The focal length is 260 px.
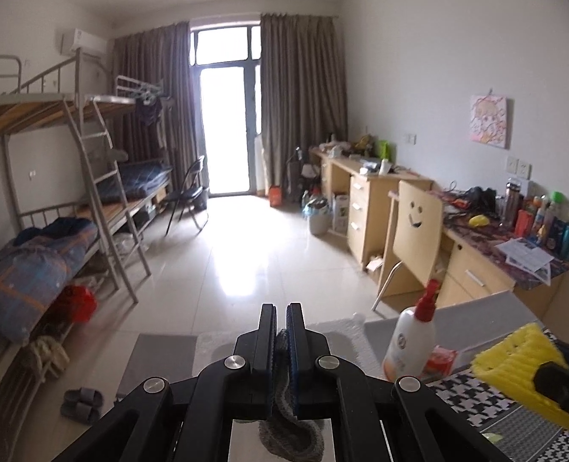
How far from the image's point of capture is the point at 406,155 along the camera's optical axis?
2.072m

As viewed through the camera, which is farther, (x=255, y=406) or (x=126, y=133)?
(x=126, y=133)

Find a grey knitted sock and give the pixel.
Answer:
(292, 441)

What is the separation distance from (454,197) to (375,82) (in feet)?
6.015

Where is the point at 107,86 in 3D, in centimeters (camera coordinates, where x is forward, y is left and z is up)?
(273.2, 254.5, 214.9)

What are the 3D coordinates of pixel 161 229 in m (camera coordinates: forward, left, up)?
(2.746, 1.398, 0.026)

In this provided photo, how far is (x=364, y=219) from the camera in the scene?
183.6 cm

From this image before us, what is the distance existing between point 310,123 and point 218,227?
1.911 metres

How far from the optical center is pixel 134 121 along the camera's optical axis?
119.30 inches

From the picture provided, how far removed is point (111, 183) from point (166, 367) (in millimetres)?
3018

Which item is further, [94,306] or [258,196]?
[258,196]

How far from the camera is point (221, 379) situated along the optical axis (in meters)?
0.063

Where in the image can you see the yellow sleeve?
(520,373)

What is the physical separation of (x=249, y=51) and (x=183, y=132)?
4.886 ft

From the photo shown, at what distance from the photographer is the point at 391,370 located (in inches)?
12.61

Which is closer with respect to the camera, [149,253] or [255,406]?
[255,406]

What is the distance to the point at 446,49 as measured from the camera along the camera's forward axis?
1.223 meters

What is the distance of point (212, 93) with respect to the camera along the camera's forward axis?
321.9 cm

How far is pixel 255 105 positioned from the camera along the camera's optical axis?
11.062ft
